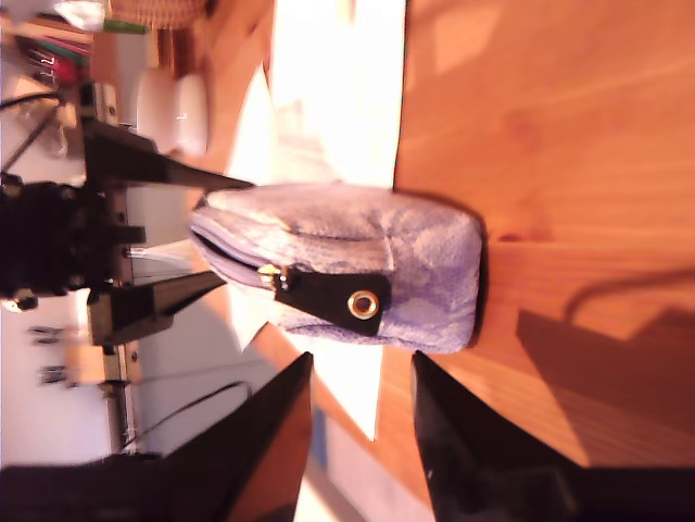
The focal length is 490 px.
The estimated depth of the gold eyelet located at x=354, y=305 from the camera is 6.4 inches.
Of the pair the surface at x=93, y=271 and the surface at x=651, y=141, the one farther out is the surface at x=93, y=271.
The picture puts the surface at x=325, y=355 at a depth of 14.3 inches.
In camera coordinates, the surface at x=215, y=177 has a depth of 10.6 inches.
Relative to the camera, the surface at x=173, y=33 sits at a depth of 32.1 inches.
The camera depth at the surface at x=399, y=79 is 9.7 inches.
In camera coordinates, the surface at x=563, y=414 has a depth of 6.4 inches.
